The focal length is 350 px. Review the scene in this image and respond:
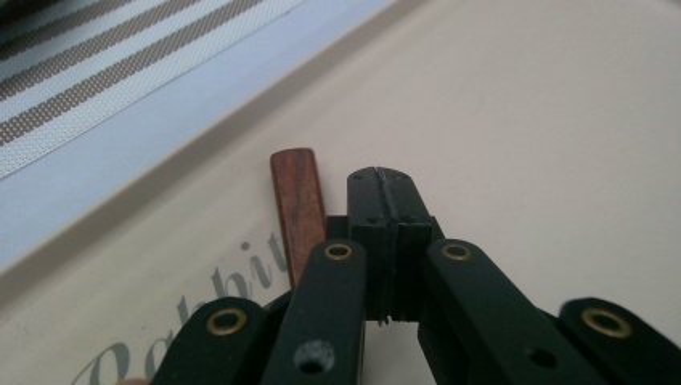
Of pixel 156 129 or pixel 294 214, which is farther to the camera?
pixel 156 129

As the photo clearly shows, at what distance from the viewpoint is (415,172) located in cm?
13.8

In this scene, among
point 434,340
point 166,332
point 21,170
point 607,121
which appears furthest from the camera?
point 607,121

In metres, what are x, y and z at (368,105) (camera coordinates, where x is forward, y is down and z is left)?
(0.151, -0.038, -0.012)

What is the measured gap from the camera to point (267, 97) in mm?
140

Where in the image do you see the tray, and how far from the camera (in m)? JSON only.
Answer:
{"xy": [521, 121], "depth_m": 0.153}

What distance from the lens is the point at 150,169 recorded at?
0.120 m

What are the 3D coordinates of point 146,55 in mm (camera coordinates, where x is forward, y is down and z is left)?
(162, -64, 90)

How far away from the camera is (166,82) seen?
15.5cm

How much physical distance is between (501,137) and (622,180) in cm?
5.1

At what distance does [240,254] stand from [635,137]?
0.174m

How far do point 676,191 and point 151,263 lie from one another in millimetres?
203

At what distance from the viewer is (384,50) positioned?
0.550 ft

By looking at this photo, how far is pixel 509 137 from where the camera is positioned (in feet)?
0.488

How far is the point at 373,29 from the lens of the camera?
0.171 meters

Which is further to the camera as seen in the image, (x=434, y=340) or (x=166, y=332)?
(x=166, y=332)

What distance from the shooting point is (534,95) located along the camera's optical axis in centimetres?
16.0

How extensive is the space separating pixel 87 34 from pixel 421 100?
161mm
